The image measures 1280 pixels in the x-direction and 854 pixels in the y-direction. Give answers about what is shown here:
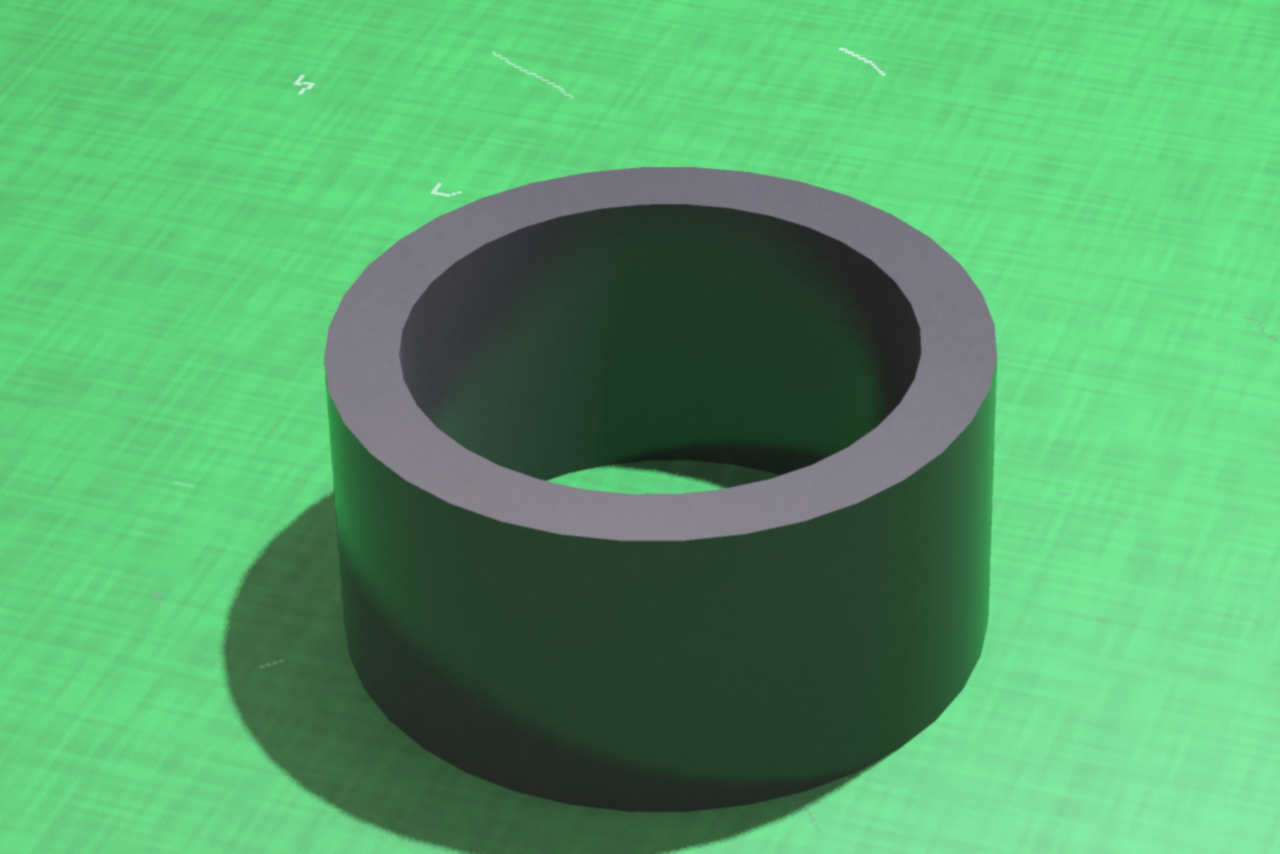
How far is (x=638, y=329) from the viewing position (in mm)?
658

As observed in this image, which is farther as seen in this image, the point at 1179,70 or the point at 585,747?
the point at 1179,70

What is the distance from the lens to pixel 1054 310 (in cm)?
70.6

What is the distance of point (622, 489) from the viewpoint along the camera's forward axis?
666 mm

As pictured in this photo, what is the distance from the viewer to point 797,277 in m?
0.645

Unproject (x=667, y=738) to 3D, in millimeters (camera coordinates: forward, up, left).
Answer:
(594, -44, -4)

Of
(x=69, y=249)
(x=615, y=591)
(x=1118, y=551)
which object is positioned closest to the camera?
(x=615, y=591)

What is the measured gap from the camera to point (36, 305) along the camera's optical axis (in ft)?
2.341

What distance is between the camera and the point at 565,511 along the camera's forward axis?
580 mm

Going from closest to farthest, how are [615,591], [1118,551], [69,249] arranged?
[615,591]
[1118,551]
[69,249]

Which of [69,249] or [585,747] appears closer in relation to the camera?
[585,747]

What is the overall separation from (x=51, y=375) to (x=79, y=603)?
0.208ft

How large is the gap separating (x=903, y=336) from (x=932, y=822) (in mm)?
75

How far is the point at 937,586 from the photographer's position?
23.73 inches

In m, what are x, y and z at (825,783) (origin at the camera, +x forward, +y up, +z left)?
(0.606, -0.051, -0.027)

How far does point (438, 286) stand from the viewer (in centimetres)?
63.0

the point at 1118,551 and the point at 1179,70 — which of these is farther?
the point at 1179,70

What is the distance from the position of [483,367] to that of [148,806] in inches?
3.53

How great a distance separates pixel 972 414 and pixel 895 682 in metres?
0.040

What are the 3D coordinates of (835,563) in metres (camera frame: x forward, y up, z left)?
(0.584, -0.019, -0.027)

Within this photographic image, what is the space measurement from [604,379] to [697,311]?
19 millimetres

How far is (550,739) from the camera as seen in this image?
597 mm

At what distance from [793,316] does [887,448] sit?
0.063 meters
